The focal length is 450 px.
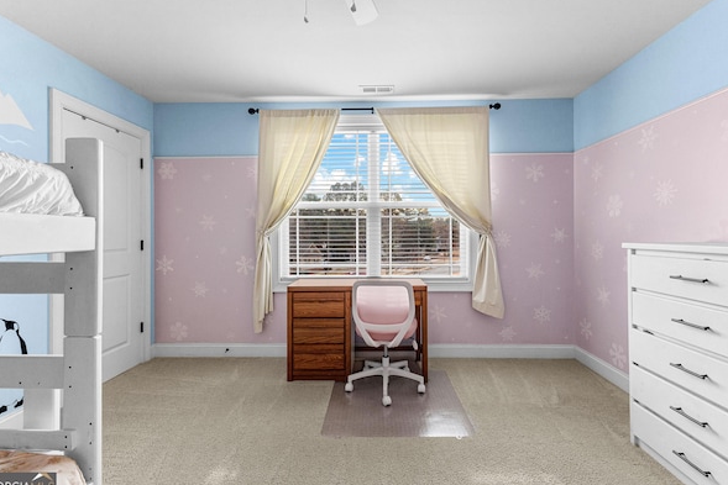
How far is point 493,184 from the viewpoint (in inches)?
162

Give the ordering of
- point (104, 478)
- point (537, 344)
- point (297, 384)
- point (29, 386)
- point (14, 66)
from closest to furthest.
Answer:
point (29, 386)
point (104, 478)
point (14, 66)
point (297, 384)
point (537, 344)

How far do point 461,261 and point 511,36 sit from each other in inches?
82.0

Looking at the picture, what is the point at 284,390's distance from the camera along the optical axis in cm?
337

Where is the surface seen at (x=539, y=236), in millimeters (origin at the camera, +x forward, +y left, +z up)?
(4114, -1628, 58)

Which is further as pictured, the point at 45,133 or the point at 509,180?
the point at 509,180

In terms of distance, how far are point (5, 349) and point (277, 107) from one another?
2759 millimetres

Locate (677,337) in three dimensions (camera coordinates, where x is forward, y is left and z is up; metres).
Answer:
(2.04, -1.44, -0.44)

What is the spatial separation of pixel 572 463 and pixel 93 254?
7.73 ft

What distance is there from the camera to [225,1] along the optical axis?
241 cm

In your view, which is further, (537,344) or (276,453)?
(537,344)

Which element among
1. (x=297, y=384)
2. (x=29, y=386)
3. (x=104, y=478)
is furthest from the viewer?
(x=297, y=384)

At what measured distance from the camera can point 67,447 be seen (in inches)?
52.5

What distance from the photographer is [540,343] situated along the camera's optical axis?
13.6 feet

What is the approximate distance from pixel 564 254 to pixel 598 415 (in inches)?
64.8

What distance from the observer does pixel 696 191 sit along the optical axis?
2522mm

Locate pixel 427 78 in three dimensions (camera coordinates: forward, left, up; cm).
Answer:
(357, -51, 132)

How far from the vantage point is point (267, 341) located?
168 inches

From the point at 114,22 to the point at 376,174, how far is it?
2.34 m

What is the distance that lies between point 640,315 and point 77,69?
3956 mm

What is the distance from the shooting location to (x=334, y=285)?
11.8ft

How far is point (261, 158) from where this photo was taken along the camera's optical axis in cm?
413
